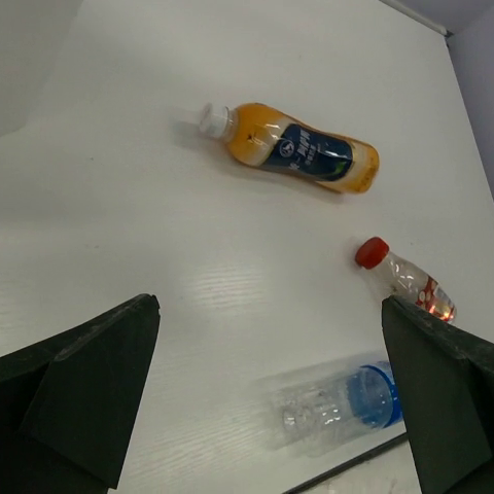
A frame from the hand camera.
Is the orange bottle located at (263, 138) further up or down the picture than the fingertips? up
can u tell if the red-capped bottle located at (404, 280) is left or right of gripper right
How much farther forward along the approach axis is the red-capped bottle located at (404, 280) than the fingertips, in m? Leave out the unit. 0.203
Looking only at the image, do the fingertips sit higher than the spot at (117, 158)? no
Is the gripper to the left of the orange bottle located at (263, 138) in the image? no
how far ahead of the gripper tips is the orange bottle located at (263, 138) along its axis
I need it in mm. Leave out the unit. 257
